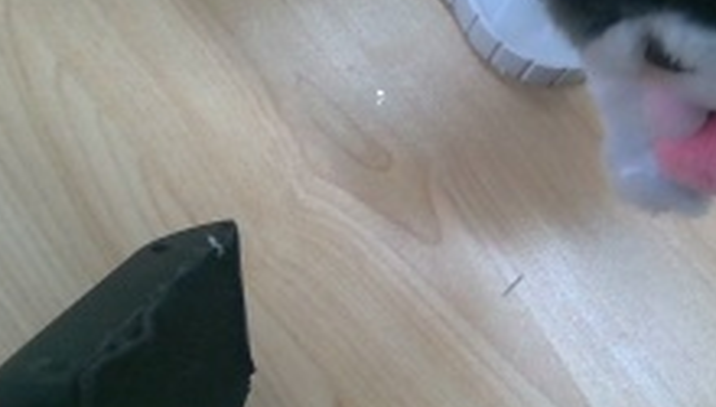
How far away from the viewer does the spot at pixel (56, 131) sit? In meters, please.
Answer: About 0.205 m
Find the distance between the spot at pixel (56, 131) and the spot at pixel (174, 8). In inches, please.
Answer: About 1.8 in
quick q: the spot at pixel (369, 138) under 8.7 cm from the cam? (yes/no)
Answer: No
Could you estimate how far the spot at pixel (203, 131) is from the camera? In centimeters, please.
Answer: About 20.5 cm
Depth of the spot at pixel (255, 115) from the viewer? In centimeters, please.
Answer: About 20.5 cm
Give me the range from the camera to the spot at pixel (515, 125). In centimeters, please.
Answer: About 20.5 cm
